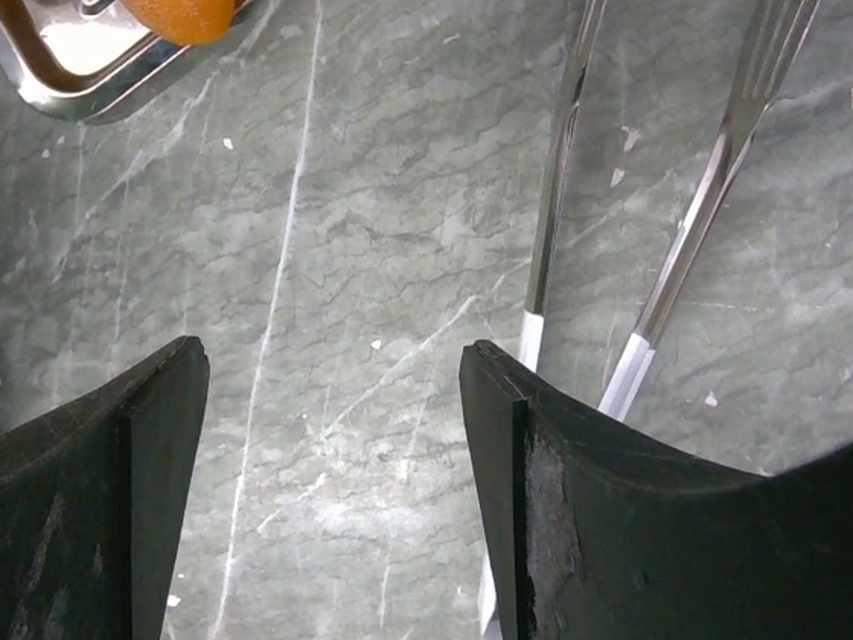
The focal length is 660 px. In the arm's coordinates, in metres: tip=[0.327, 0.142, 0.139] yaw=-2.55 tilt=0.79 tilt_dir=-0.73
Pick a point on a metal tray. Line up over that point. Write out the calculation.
Metal tray: at (83, 60)
Going straight down, the gripper lands at: (422, 282)
Offset right in the picture ≈ -0.154 m
Offset up in the picture ≈ 0.097 m
Picture right, in the arm's axes = (cos(yaw), sin(yaw)) = (cos(-2.55), sin(-2.55)) = (-0.830, -0.558)
Picture up, in the arm's axes = (-sin(yaw), cos(yaw)) = (0.558, -0.830)
Move = offset right * picture right + offset up * picture up = -0.154 * (-0.830, -0.558) + 0.097 * (0.558, -0.830) = (0.182, 0.005) m
New position = tip + move = (0.327, 0.142) + (0.182, 0.005) = (0.509, 0.147) m
Length of the move = sqrt(0.182^2 + 0.005^2) = 0.182 m
Lined up to begin with (within 0.02 m)? 0.182 >= 0.02, so no
